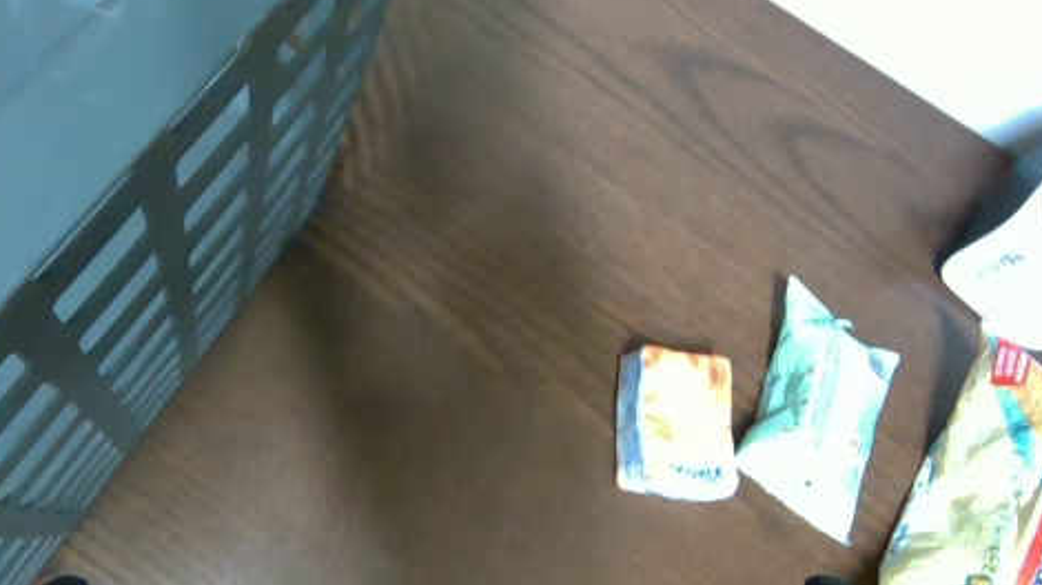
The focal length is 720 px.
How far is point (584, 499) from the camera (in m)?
0.37
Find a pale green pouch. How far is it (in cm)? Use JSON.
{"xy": [803, 450], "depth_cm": 36.3}
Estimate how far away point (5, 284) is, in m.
0.08
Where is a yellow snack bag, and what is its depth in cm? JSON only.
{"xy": [1012, 566], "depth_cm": 34.7}
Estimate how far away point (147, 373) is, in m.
0.23
